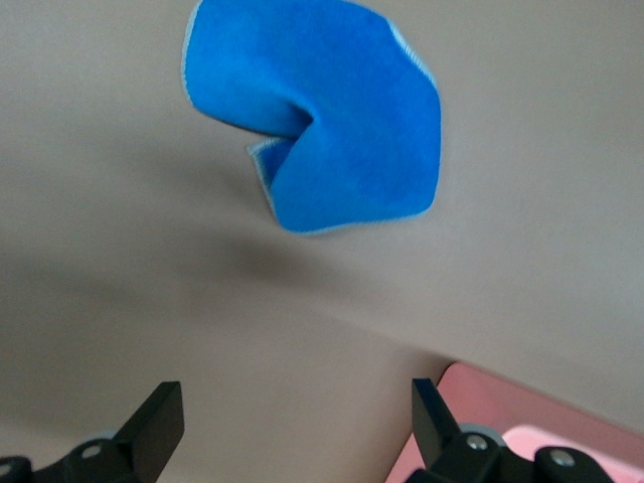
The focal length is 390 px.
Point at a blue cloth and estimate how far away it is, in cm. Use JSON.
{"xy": [322, 131], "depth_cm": 24.0}
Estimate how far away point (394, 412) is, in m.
0.329
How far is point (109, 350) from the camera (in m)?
0.304
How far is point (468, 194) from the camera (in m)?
0.298
